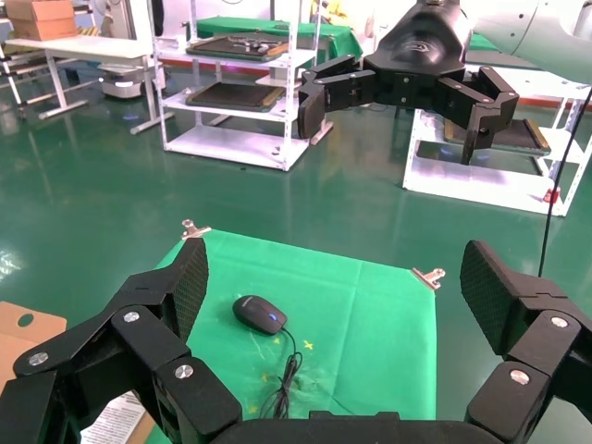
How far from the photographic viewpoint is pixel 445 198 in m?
2.47

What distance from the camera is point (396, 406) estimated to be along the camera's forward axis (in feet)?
2.02

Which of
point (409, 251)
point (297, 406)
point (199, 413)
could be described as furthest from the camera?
point (409, 251)

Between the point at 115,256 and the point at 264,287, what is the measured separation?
1350 millimetres

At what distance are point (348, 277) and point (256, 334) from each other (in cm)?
24.3

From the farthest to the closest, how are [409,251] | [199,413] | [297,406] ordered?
[409,251]
[297,406]
[199,413]

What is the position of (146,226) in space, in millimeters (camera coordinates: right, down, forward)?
(-779, 22, 2135)

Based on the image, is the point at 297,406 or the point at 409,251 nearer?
the point at 297,406

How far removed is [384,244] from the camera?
2.05 meters

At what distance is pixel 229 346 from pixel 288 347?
100 millimetres

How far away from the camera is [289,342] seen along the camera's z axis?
0.71 meters

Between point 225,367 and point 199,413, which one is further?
point 225,367

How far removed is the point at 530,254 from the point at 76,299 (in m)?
2.13

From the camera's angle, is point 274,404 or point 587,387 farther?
point 274,404

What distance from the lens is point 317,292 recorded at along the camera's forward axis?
0.82m

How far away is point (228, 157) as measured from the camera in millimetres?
2763

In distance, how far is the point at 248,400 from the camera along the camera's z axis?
61.3cm

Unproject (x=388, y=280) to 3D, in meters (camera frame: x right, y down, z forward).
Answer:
(0.201, 0.127, 0.859)

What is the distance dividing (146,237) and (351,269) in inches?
57.60

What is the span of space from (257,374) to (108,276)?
1390 mm

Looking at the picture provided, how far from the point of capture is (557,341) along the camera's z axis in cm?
9.3

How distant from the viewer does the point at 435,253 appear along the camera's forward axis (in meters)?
1.99

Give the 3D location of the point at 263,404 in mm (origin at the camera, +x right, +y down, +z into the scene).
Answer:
(-49, 277, 608)
